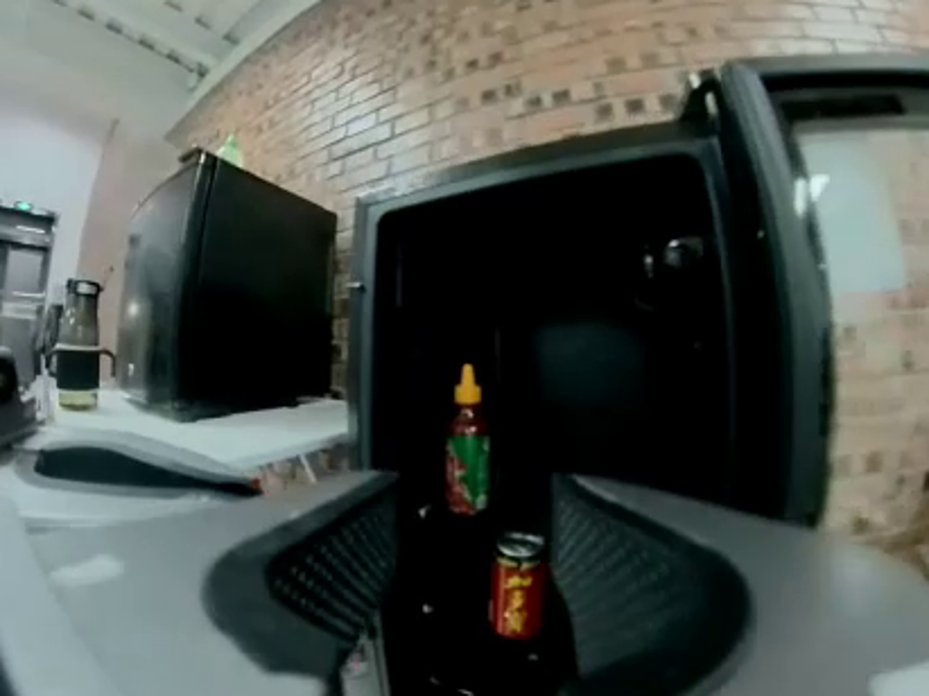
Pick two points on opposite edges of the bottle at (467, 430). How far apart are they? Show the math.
Physical span ≈ 17.9 cm
Edge pixels: (467, 364), (467, 514)
Span in pixels = 514 − 364 = 150 px
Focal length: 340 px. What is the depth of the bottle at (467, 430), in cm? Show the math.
Depth = focal length × physical span ÷ span in pixels = 340 × 17.9 ÷ 150 = 40.6 cm
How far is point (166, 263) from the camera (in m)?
0.50
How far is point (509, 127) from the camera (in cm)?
71.3
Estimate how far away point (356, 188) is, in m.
0.89
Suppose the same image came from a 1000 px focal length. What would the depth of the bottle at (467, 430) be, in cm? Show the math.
Depth = focal length × physical span ÷ span in pixels = 1000 × 17.9 ÷ 150 = 119.3 cm
